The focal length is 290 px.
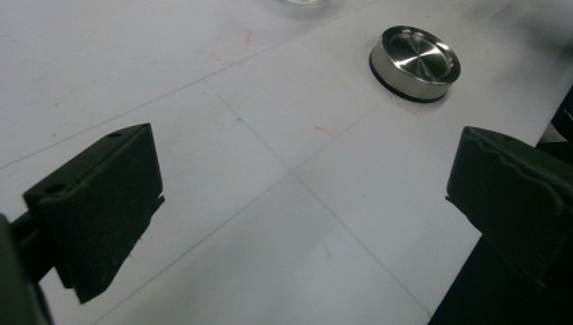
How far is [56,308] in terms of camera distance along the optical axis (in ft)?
0.400

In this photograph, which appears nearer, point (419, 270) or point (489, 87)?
point (419, 270)

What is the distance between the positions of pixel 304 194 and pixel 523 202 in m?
0.119

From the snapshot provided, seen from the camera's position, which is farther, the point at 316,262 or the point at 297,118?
the point at 297,118

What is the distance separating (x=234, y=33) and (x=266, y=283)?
0.192 meters

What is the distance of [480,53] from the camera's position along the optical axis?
0.299 meters

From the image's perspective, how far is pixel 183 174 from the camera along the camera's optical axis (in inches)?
6.53

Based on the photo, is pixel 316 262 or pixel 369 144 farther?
pixel 369 144

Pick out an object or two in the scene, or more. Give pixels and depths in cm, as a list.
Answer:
- lid (414,62): 23.5 cm

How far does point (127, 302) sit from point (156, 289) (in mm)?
12

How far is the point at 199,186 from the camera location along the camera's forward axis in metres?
0.164

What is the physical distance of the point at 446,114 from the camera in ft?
0.785

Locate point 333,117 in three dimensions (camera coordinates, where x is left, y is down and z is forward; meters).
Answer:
(-0.033, -0.033, 0.212)

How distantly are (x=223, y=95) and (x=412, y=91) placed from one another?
146mm

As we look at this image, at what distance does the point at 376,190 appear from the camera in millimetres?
187

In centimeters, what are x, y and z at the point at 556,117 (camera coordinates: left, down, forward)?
(-26.0, -4.4, 28.1)

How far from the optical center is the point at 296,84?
221 millimetres

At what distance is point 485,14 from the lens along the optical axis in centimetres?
34.6
